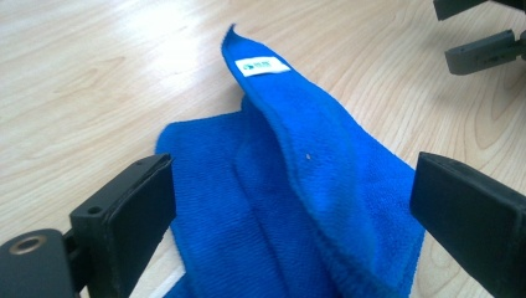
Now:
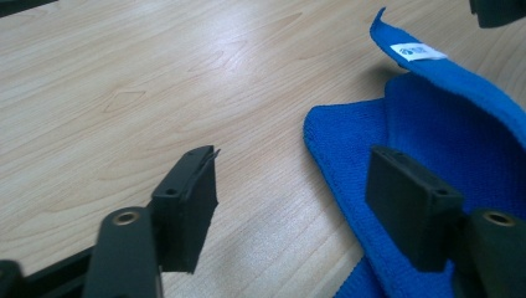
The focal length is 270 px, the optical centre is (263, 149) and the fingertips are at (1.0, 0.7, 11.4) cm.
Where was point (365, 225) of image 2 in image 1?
[192, 239]
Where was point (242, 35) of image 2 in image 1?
[121, 51]
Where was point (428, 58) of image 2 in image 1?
[268, 72]
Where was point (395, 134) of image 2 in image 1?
[244, 146]
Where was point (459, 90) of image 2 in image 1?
[267, 107]
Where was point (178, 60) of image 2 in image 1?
[45, 80]
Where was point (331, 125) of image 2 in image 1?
[184, 141]
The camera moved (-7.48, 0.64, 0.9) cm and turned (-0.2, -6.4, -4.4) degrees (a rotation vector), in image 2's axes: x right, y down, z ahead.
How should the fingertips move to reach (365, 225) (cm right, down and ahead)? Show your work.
Match in image 1: (192, 239)
Lens distortion: small
Without the rotation = (192, 239) rotated by (0.2, 6.4, 4.4) degrees = (217, 231)
Disparity in x = 217 − 365 = -148 px
Pixels from centre = 217 − 263 = -46 px
Depth = (focal length × move right − pixels from centre × move ahead) ÷ disparity = (270 × (-7.48) − (-46) × 0.9) ÷ (-148) = (-2019.6 − (-41.4)) ÷ (-148) = -1978.2 ÷ (-148) = 13.4 cm
Right of the camera = (x − centre x) × depth ÷ focal length = (365 − 263) × 13.4 ÷ 270 = 5.1 cm
Down from the camera = (y − centre y) × depth ÷ focal length = (225 − 149) × 13.4 ÷ 270 = 3.8 cm
Offset = (right, down, depth) − fingertips = (5.1, 3.8, 13.4) − (1.0, 0.7, 11.4) = (4.1, 3.1, 2.0) cm
Between the fingers? no
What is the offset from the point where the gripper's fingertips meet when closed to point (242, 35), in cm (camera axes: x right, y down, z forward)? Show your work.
Match in image 1: (121, 51)
Lens distortion: small
Without the rotation = (121, 51) rotated by (0.2, 6.4, 4.4) degrees = (165, 46)
Disparity in x = 165 − 242 = -77 px
Pixels from centre = 165 − 263 = -98 px
Depth = (focal length × move right − pixels from centre × move ahead) ÷ disparity = (270 × (-7.48) − (-98) × 0.9) ÷ (-77) = (-2019.6 − (-88.2)) ÷ (-77) = -1931.4 ÷ (-77) = 25.1 cm
Right of the camera = (x − centre x) × depth ÷ focal length = (242 − 263) × 25.1 ÷ 270 = -2.0 cm
Down from the camera = (y − centre y) × depth ÷ focal length = (35 − 149) × 25.1 ÷ 270 = -10.6 cm
Offset = (right, down, depth) − fingertips = (-2.0, -10.6, 25.1) − (1.0, 0.7, 11.4) = (-3.0, -11.3, 13.7) cm
Between the fingers? no
